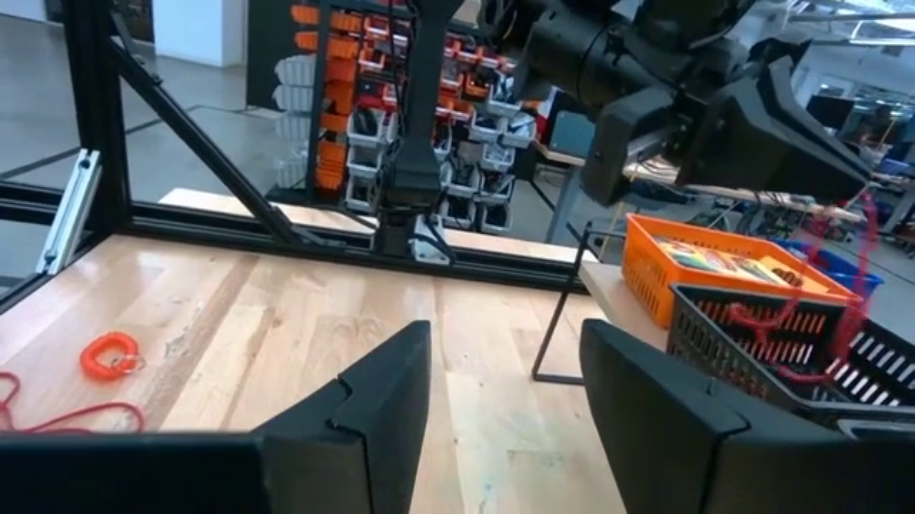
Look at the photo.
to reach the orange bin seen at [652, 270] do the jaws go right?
Yep
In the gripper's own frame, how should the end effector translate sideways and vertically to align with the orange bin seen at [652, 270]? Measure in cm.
Go 14.0 cm right and 7.9 cm down.
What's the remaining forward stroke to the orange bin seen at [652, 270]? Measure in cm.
About 24.1 cm, forward only.
